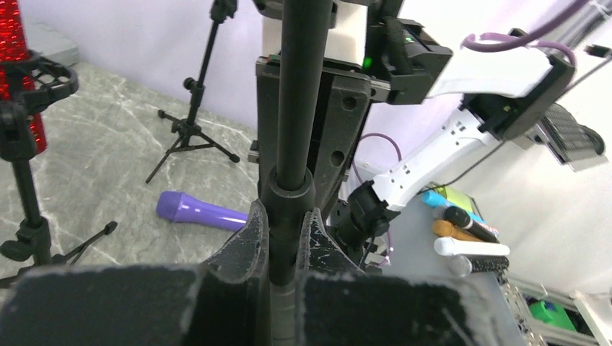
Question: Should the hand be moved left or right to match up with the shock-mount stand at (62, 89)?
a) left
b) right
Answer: a) left

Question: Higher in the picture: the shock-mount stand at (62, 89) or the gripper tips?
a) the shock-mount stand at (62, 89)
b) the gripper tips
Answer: a) the shock-mount stand at (62, 89)

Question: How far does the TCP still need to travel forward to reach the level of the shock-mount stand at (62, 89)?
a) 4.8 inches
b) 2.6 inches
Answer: a) 4.8 inches

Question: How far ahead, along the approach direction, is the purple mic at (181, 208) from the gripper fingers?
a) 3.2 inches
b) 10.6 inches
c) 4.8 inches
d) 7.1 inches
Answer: d) 7.1 inches

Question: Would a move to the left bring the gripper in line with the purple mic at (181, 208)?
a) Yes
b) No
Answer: a) Yes

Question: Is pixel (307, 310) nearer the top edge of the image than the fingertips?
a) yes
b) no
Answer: b) no

